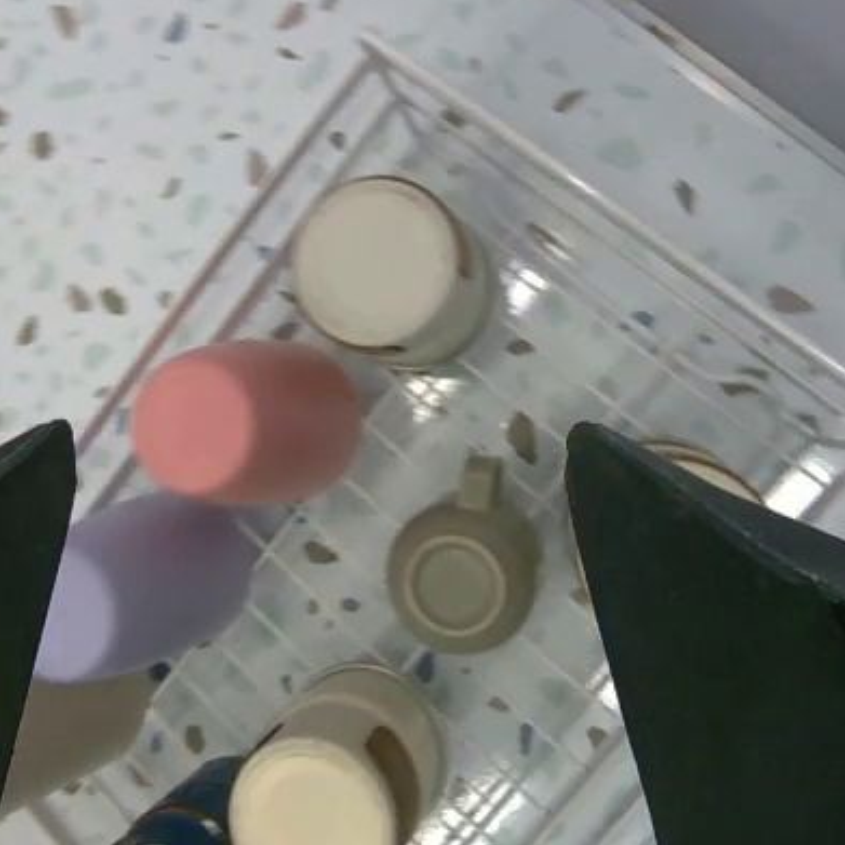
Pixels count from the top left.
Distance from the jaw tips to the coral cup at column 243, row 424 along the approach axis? 9.4 cm from the fingertips.
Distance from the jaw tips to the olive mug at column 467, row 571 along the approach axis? 6.3 cm from the fingertips.
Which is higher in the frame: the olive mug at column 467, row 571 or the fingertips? In the frame, the fingertips appear higher than the olive mug at column 467, row 571.
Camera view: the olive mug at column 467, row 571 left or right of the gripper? Should be right.
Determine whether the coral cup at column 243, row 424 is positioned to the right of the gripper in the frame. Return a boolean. False
